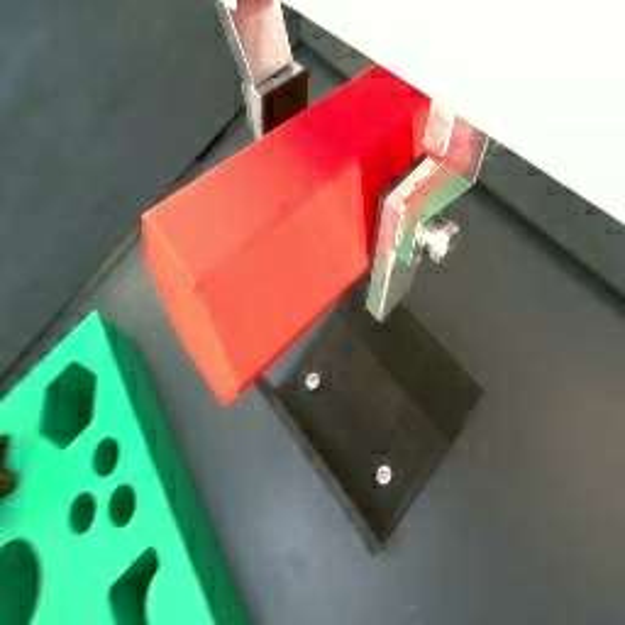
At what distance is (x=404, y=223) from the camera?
0.110 meters

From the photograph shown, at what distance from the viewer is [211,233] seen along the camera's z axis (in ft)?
0.328

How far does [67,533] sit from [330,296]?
260 mm

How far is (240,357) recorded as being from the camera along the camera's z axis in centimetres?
10.4

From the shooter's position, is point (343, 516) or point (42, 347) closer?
point (343, 516)

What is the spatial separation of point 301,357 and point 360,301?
0.059 metres

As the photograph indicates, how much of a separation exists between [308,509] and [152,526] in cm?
11.0

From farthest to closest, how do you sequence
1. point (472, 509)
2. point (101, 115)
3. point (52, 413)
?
point (101, 115)
point (52, 413)
point (472, 509)

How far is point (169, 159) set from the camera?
39.6 centimetres

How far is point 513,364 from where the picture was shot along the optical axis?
28.7 centimetres

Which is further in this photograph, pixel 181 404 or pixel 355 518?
pixel 181 404

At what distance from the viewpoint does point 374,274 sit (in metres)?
0.129

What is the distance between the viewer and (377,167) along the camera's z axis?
12.4 cm

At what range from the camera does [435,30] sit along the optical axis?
73mm

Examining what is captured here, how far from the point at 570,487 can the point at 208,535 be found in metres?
0.257

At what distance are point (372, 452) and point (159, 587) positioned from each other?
0.158 m

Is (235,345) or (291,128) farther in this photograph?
(291,128)

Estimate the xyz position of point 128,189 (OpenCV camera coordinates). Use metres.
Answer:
(-0.180, -0.096, 0.387)

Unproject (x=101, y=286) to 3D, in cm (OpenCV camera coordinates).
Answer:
(-21.0, -2.2, 39.2)

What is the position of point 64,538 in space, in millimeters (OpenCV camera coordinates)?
(-170, 118, 268)

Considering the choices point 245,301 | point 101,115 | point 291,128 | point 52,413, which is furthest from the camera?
point 101,115

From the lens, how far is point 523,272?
0.306 meters

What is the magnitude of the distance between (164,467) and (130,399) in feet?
0.157
